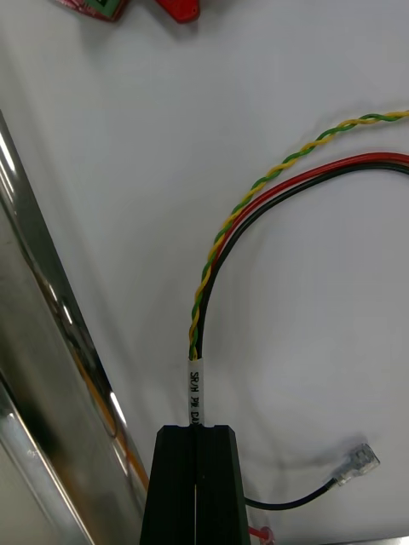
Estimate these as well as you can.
(1) Give the depth of the point at 365,171 relative to the camera. Answer in cm. Leave out the unit.
Solution: 9.2
(2) Measure how far the point at 183,144 and the point at 73,131 are from each other. Answer in cm. Leave out the unit.
Solution: 3.1
(3) How far is the point at 198,324 from me, looking through this camera (cm)? Leave out the unit.
Solution: 10.8
(4) What's the spatial distance between the point at 187,405 and the point at 95,443 (cm)? Leave out the unit.
Solution: 3.3
(5) What's the camera depth reading for the point at 73,131 (cm)? Leave out the unit.
Solution: 9.5
(6) i need the depth for the point at 183,144
Answer in cm. Leave out the unit.
Solution: 9.4
(7) Depth to the point at 95,443, please. Answer in cm. Leave out the unit.
Solution: 11.4
